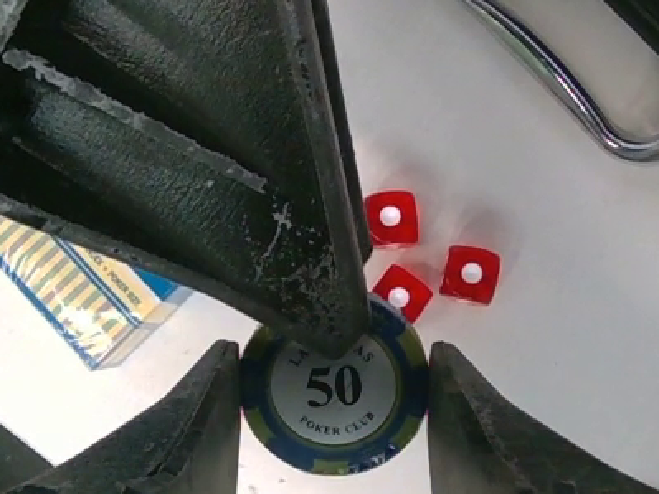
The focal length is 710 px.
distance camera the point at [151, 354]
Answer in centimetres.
The estimated depth of the point at [151, 354] from the camera is 25.3 centimetres.
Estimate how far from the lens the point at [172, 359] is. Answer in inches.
From the lens, the point at [172, 359] is about 9.9 inches away.
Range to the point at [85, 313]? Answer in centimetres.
Measured from the camera, the point at [85, 313] is 23.4 centimetres away.
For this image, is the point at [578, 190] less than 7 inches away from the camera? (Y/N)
N.
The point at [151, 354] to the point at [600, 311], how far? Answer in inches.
The distance of the point at [151, 354] from the point at [600, 311] is about 6.2 inches.
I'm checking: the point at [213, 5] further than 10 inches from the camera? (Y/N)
N.
